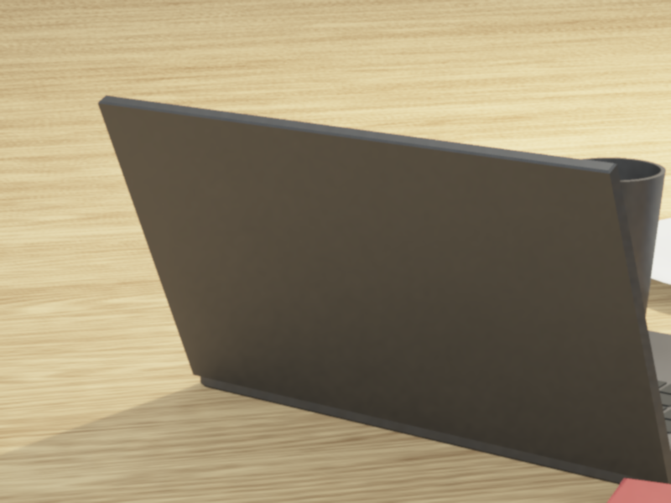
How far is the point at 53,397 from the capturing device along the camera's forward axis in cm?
119.3

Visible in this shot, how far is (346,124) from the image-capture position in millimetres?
1938

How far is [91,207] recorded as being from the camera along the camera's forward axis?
1638mm

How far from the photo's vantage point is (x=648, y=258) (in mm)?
1296

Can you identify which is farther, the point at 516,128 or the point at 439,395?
the point at 516,128

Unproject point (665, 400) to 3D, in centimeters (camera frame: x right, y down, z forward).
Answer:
(18.9, 8.5, 113.5)

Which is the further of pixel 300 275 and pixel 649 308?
pixel 649 308

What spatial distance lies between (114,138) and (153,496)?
0.205 metres

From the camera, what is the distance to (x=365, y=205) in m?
1.029

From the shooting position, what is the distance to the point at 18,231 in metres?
1.566

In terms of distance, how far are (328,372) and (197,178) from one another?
137 millimetres

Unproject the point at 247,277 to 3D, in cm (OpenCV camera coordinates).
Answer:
(-5.0, 1.5, 112.0)

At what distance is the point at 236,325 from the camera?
115.3cm

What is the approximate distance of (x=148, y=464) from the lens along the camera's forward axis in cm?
108.8

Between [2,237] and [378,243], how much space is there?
22.92 inches

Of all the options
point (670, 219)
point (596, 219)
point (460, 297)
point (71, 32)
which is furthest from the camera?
point (71, 32)

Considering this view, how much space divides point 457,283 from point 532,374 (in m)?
0.062
